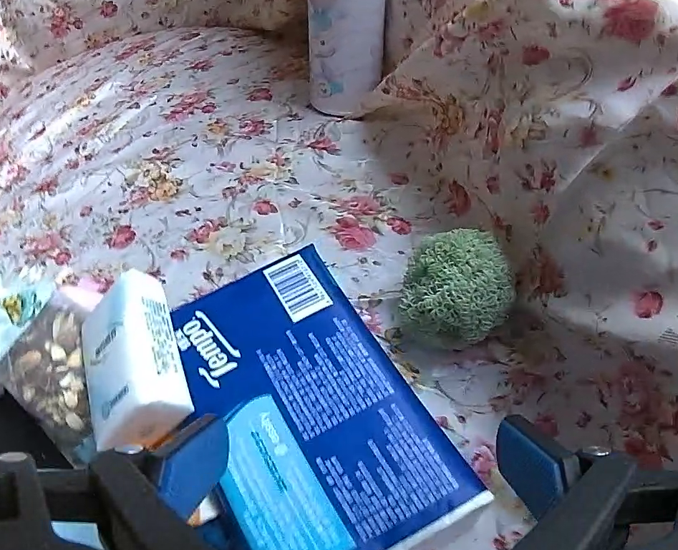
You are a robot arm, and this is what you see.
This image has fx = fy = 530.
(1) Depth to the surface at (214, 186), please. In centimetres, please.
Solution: 41.3 centimetres
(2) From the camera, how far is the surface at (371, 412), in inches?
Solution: 8.6 inches
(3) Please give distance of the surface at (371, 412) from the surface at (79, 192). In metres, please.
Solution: 0.360 metres
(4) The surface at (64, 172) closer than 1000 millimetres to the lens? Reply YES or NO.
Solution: YES
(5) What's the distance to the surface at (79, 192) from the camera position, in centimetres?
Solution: 44.3 centimetres
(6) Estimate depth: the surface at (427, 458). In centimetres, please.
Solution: 20.4 centimetres
